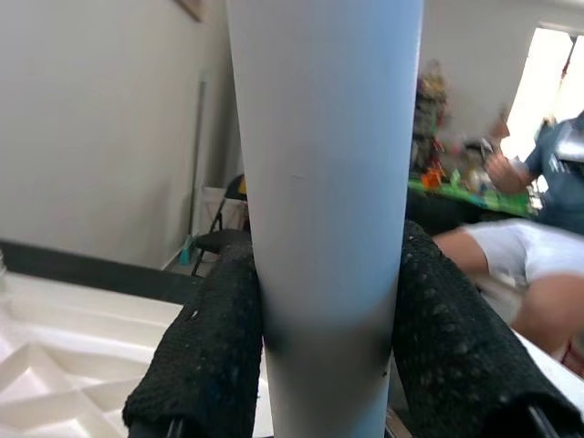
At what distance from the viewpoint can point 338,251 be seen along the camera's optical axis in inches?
2.62

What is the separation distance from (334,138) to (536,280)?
107.8cm

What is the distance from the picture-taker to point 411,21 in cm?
6.1

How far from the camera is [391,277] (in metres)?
0.073

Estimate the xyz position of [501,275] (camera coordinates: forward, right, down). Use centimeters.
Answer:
(103.9, 58.5, 16.2)

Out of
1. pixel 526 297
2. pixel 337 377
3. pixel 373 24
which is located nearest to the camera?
pixel 373 24

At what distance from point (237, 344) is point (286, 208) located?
0.080 feet

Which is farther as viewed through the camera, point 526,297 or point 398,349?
point 526,297

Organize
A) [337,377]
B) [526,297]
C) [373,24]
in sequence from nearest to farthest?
[373,24]
[337,377]
[526,297]

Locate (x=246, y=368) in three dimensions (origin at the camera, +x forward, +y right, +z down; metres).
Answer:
(0.064, -0.008, 0.026)

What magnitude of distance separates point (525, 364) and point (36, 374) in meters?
0.429

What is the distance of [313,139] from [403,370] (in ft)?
0.153

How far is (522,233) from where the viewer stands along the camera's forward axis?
1.052 meters

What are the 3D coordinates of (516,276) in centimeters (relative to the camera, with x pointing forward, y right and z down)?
(102.6, 62.1, 16.2)

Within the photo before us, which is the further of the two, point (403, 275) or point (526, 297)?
point (526, 297)

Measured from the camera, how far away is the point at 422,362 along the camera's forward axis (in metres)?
0.063

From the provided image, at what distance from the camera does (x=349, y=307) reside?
0.071 meters

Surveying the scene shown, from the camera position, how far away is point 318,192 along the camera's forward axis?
0.064 meters

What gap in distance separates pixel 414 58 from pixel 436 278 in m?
0.039

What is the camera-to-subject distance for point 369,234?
0.067 metres

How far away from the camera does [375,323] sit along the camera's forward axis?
7.5 centimetres
